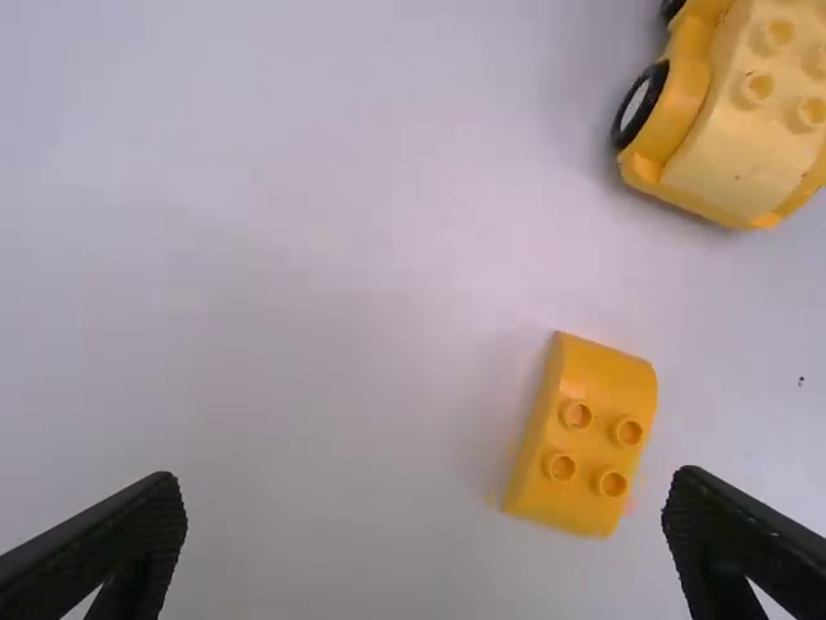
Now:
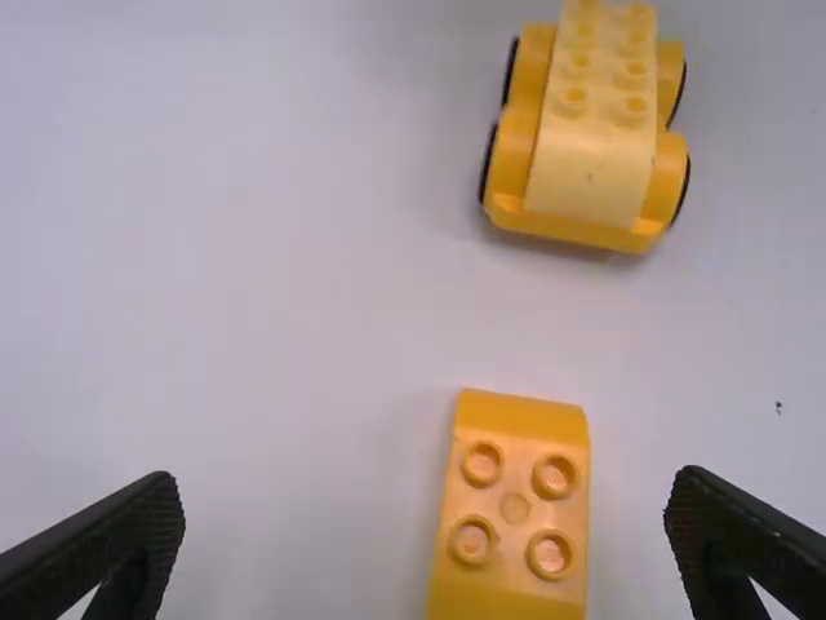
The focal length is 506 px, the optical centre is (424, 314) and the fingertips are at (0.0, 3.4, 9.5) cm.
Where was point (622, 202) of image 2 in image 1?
[755, 201]
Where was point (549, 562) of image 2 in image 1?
[608, 489]
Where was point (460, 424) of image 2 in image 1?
[562, 380]
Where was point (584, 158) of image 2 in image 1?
[739, 157]
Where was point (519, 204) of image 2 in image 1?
[657, 174]
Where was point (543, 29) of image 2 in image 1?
out of view
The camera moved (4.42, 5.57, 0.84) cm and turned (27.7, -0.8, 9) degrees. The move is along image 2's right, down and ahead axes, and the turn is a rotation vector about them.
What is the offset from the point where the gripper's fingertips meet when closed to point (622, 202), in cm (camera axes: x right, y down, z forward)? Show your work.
Same point in image 1: (755, 201)
Lens distortion: small
Corrected for the turn = (755, 201) rotated by (-27.7, 0.8, -9) degrees = (758, 398)
Parallax in y = 398 − 202 = 196 px
Pixels from centre = 398 − 314 = 84 px
Depth = (focal length × move down − pixels from centre × move ahead) ÷ parallax = (506 × 5.57 − 84 × 0.84) ÷ 196 = (2818.42 − 70.56) ÷ 196 = 2747.86 ÷ 196 = 14.0 cm
Right of the camera = (x − centre x) × depth ÷ focal length = (622 − 424) × 14.0 ÷ 506 = 5.5 cm
Down from the camera = (y − centre y) × depth ÷ focal length = (202 − 314) × 14.0 ÷ 506 = -3.1 cm
Offset = (right, down, depth) − fingertips = (5.5, -3.1, 14.0) − (0.0, 3.4, 9.5) = (5.5, -6.5, 4.5) cm
Would the fingertips close on that exact spot? no
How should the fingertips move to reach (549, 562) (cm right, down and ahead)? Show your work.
Same point in image 1: (608, 489)
Lens distortion: small
Corrected for the turn = (608, 489) rotated by (-27.7, 0.8, -9) degrees = (742, 802)
Parallax in y = 802 − 562 = 240 px
Pixels from centre = 802 − 314 = 488 px
Depth = (focal length × move down − pixels from centre × move ahead) ÷ parallax = (506 × 5.57 − 488 × 0.84) ÷ 240 = (2818.42 − 409.92) ÷ 240 = 2408.5 ÷ 240 = 10.0 cm
Right of the camera = (x − centre x) × depth ÷ focal length = (549 − 424) × 10.0 ÷ 506 = 2.5 cm
Down from the camera = (y − centre y) × depth ÷ focal length = (562 − 314) × 10.0 ÷ 506 = 4.9 cm
Offset = (right, down, depth) − fingertips = (2.5, 4.9, 10.0) − (0.0, 3.4, 9.5) = (2.5, 1.5, 0.5) cm
Would the fingertips close on that exact spot? maybe
